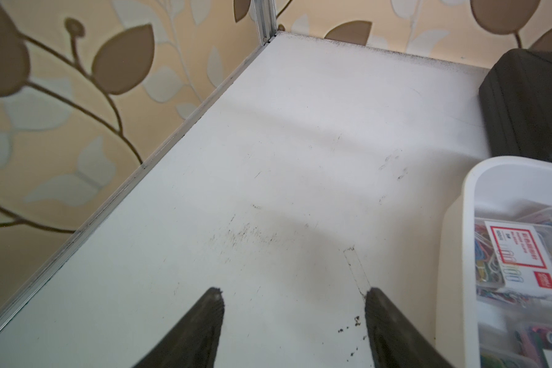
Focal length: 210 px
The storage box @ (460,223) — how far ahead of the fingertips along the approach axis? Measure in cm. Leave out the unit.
6.5

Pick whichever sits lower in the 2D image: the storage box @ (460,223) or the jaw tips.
The jaw tips.

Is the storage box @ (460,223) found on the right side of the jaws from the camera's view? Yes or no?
Yes.

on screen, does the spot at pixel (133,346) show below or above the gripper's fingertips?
Below.

